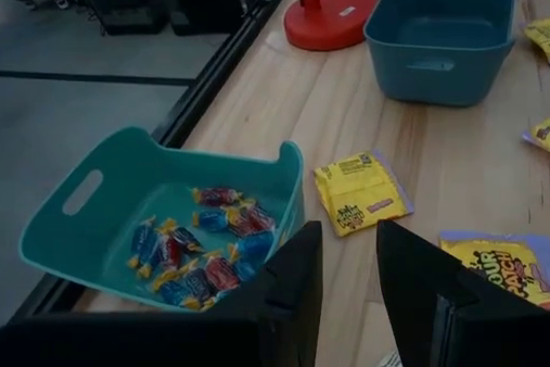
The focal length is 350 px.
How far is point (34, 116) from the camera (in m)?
2.096
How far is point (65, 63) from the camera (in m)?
2.460
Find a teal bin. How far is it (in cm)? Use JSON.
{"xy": [75, 241], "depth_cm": 29.5}
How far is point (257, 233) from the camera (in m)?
0.301
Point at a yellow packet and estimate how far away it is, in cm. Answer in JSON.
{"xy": [361, 192], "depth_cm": 31.9}
